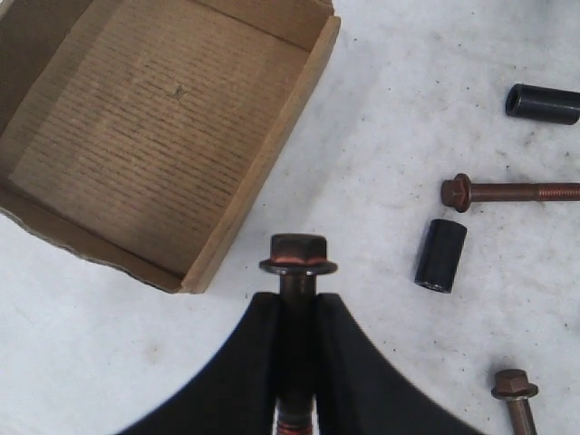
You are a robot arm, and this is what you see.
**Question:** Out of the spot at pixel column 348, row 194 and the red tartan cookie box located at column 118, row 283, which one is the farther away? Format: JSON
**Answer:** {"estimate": null}

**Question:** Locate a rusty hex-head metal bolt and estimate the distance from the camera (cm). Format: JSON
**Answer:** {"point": [297, 252], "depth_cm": 10.7}

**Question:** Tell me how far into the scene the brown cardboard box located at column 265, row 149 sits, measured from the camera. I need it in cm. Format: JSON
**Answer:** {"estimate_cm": 20.5}

